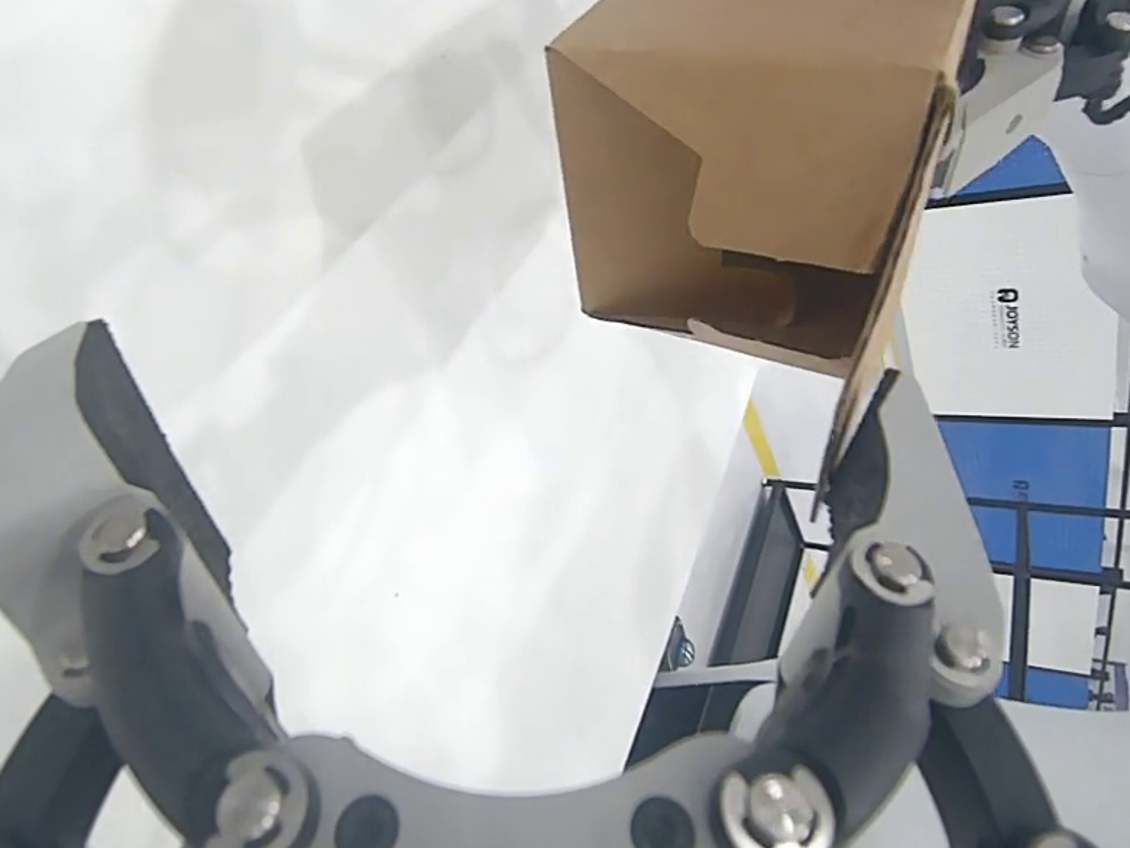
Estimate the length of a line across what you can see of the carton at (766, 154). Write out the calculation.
True size ≈ 8.1 cm
Edge pixels: (551, 96), (925, 198)
Size in pixels = √((925 − 551)² + (198 − 96)²) = 388 px
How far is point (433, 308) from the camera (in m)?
0.277
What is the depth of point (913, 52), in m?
0.118
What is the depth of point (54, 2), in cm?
16.5
